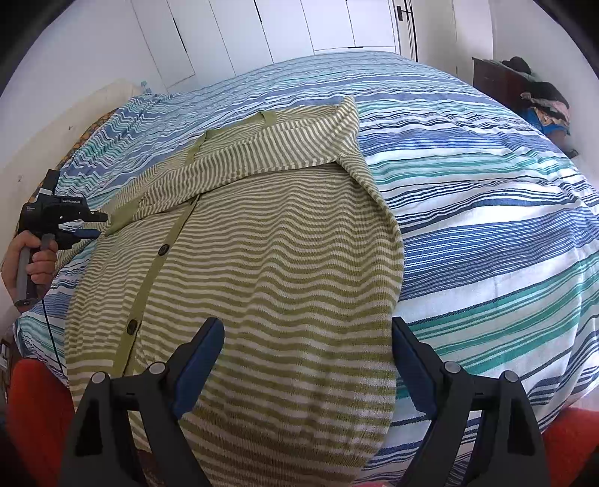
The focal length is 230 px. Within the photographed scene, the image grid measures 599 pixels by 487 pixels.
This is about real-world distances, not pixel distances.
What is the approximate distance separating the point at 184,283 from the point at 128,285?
89mm

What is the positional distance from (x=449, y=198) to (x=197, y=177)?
31.7 cm

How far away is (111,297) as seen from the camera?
18.7 centimetres

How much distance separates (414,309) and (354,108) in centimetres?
30.1

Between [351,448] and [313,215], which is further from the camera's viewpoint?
[313,215]

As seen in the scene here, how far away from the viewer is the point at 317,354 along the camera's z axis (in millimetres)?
111

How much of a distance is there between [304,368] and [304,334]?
19 millimetres

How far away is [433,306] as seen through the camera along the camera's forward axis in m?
0.118

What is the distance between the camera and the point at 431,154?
22.5cm

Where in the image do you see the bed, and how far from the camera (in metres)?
[486, 225], 0.139 metres

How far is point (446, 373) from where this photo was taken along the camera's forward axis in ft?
0.207

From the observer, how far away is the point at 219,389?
0.110m

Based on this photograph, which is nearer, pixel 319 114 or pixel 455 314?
pixel 455 314

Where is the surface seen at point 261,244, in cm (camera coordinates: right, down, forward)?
(-3.2, -1.0, 17.9)

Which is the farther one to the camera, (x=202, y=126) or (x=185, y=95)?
(x=185, y=95)

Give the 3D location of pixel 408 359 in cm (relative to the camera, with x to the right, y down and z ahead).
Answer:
(4.4, 4.3, 8.2)

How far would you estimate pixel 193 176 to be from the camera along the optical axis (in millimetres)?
300

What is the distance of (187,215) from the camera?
0.785 ft
